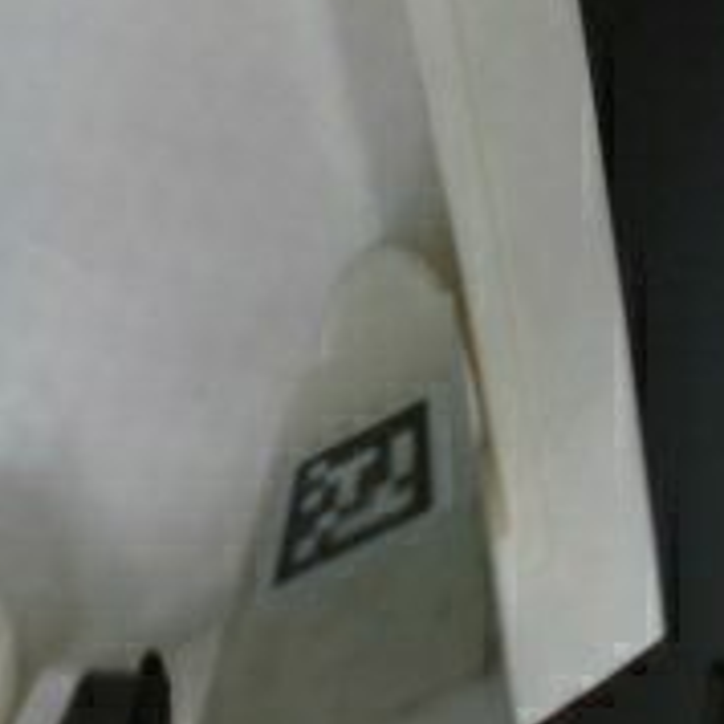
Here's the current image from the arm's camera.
Prompt: How far is the spot at pixel (274,58) from where the picture was taken?
Response: 13.7 cm

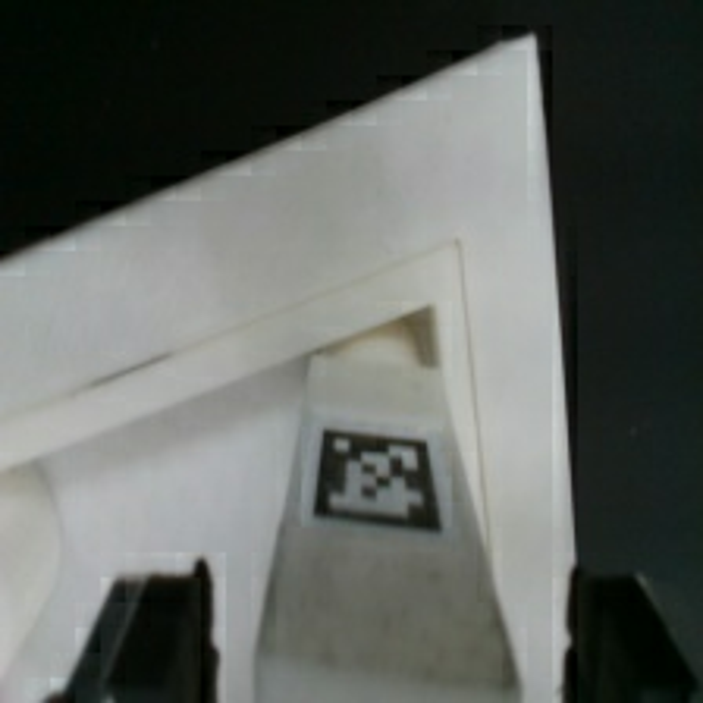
Prompt: How far is the spot at pixel (525,425) from where the picture was taken?
Response: 11.7 cm

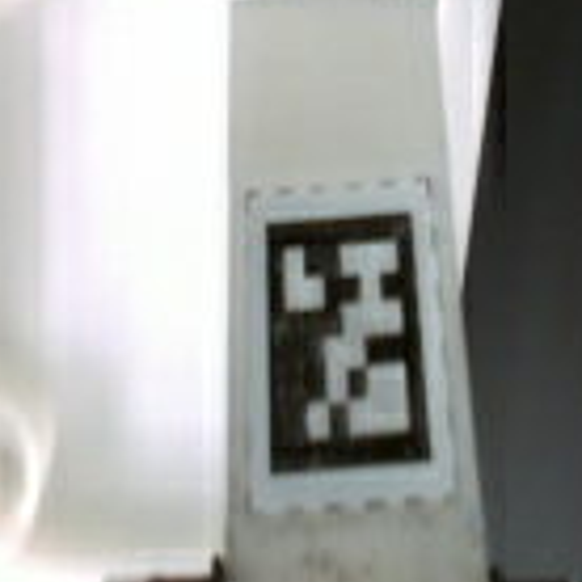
Prompt: How far is the spot at pixel (512,128) from where the picture was taken?
Response: 25.6 cm

